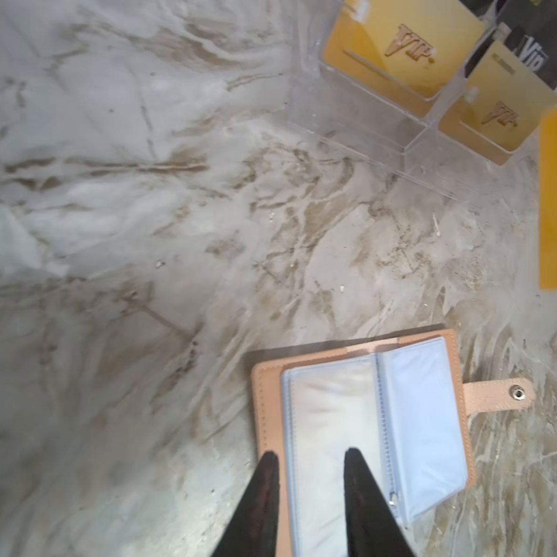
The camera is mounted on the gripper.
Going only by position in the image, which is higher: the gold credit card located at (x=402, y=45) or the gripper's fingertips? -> The gold credit card located at (x=402, y=45).
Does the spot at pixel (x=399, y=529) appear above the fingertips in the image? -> No.
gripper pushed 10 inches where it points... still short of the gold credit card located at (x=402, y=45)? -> No.
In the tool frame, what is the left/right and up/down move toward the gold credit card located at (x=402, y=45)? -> Right by 5.4 centimetres / up by 12.5 centimetres.
